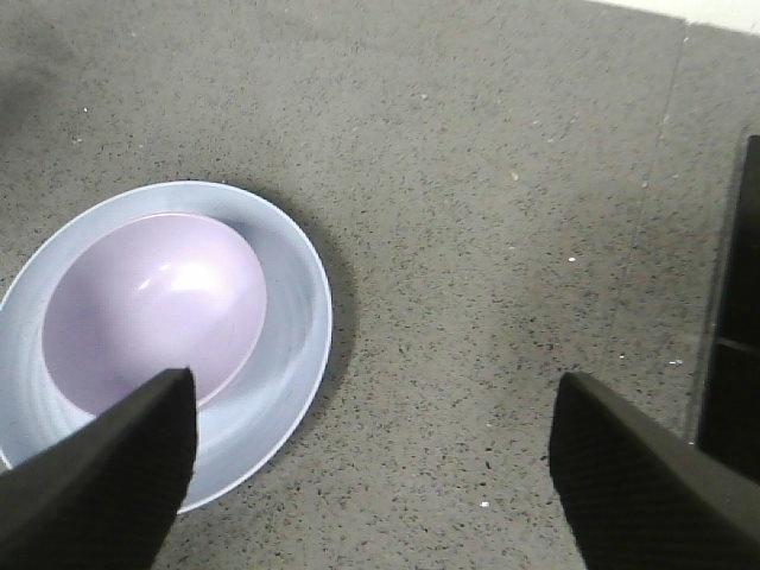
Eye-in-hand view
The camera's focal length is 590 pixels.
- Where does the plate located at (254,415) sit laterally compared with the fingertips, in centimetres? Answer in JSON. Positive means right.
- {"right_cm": -7.9}
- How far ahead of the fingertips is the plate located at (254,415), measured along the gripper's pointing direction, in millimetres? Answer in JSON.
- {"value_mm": 216}
